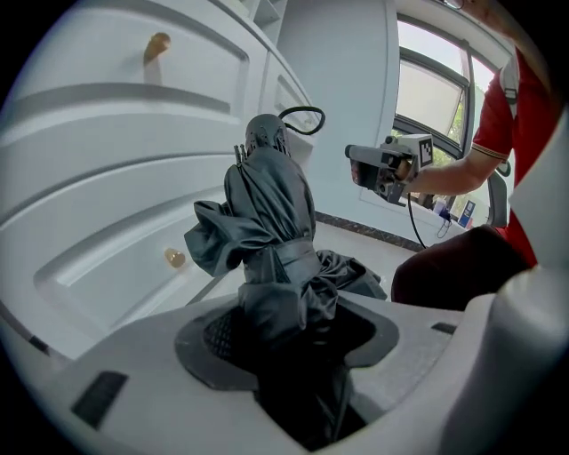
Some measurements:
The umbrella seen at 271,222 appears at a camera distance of 88 mm.
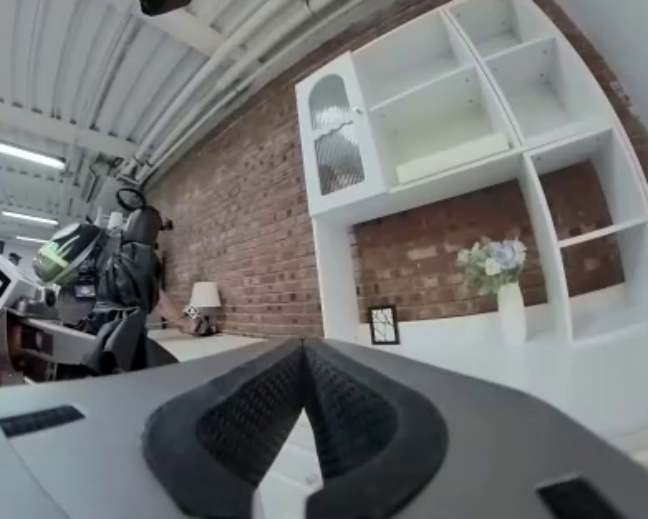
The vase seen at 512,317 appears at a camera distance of 627 mm.
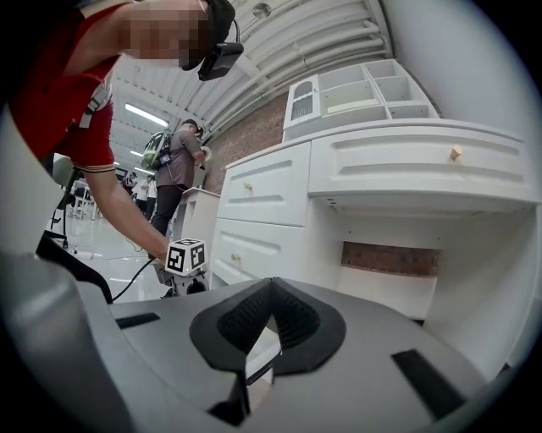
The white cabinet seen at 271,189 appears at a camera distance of 345 mm.
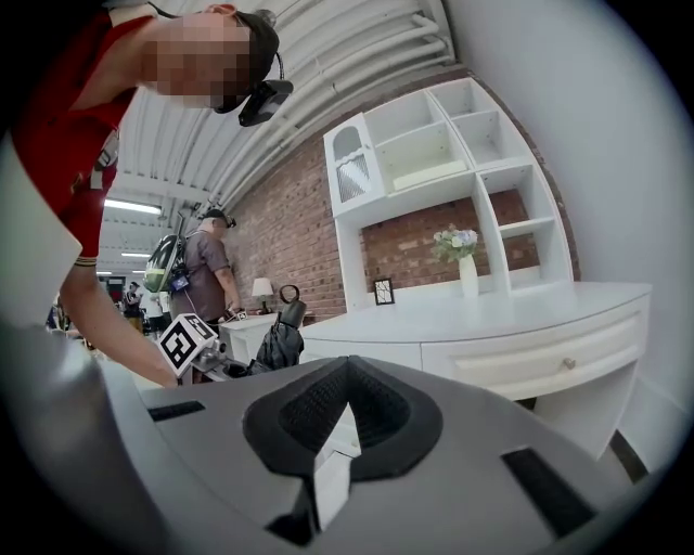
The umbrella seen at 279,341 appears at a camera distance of 237 mm.
